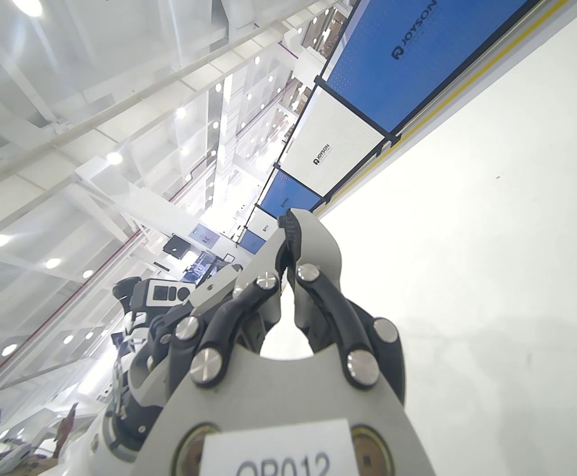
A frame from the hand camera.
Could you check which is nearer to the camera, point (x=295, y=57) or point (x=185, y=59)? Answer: point (x=185, y=59)
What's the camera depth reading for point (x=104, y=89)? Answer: 4.75 meters
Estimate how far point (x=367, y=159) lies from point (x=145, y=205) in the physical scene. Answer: 5.20 meters
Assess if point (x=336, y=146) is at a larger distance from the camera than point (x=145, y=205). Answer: no
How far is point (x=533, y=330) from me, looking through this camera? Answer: 0.13 meters
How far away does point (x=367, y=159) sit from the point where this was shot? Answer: 2.51 meters
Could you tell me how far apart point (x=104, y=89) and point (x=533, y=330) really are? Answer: 7.37 meters
